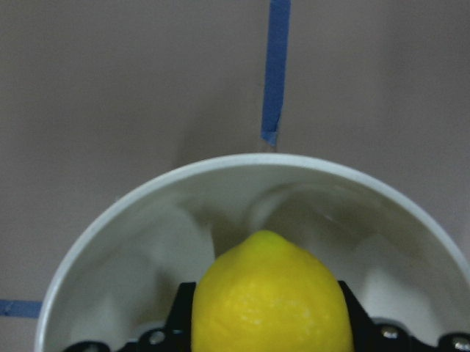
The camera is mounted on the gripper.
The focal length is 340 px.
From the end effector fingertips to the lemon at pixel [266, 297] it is 2.1 in.
